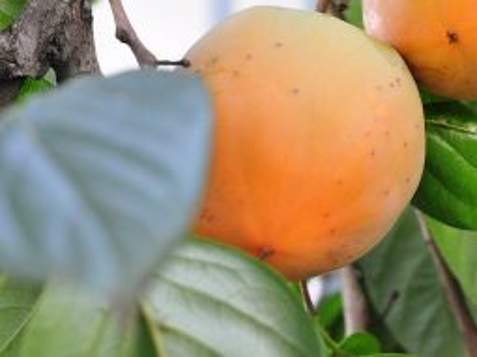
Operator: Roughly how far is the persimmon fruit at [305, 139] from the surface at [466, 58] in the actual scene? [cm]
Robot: 7.4 cm.
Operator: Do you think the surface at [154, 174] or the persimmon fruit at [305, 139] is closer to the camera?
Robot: The surface at [154, 174].
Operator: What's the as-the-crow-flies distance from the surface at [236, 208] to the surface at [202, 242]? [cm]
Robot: 1.2 cm.
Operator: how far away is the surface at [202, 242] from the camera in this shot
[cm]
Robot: 52.8 cm.
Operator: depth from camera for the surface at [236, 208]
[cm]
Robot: 52.8 cm.
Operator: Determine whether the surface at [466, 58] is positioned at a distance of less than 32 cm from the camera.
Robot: No.
